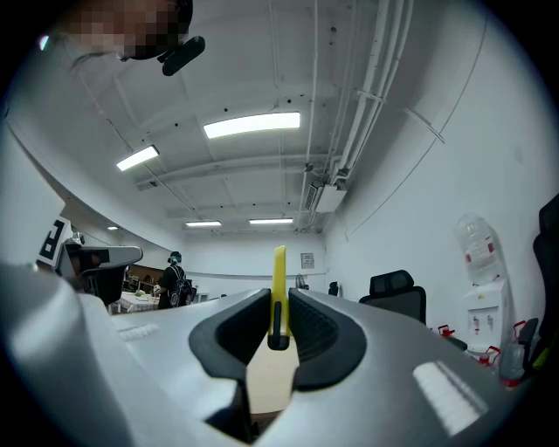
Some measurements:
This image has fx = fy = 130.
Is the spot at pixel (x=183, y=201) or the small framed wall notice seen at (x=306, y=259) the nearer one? spot at pixel (x=183, y=201)
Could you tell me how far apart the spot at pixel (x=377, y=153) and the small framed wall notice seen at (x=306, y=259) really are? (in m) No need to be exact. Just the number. 4.0
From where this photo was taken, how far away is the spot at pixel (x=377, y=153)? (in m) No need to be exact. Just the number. 1.7
